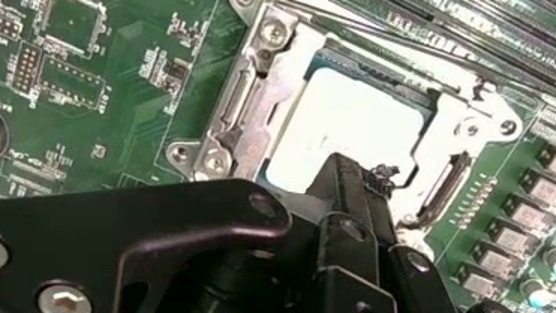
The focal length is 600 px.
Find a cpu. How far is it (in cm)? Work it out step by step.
Position in the image: (343, 119)
Edge pixels: (288, 122), (412, 163)
Apparent size = sqrt((412 - 288)**2 + (163 - 122)**2) = 131 px
Actual size ~ 4.2 cm
Distance from the camera = focal length * actual size / apparent size = 600 * 4.2 / 131 = 19.2 cm
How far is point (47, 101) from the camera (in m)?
0.19
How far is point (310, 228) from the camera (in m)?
0.12
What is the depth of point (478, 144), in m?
0.19
